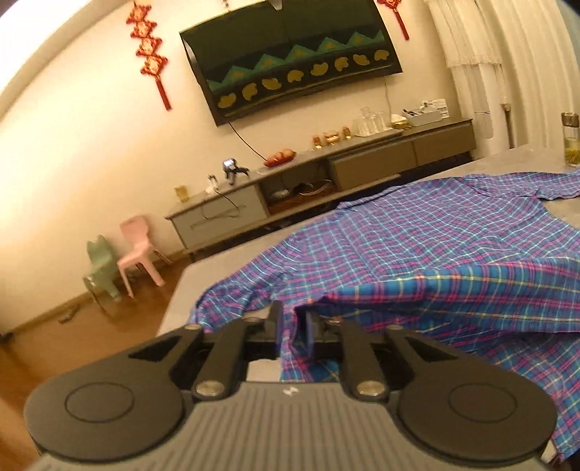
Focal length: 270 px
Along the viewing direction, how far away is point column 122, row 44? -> Close to 130.0 centimetres.
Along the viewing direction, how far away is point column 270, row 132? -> Close to 176.6 centimetres.
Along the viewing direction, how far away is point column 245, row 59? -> Close to 144.0 centimetres.
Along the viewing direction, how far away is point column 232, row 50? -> Close to 140.4 centimetres.
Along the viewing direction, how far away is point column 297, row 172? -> Close to 177.3 centimetres.
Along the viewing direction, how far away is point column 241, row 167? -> Close to 185.3 centimetres.
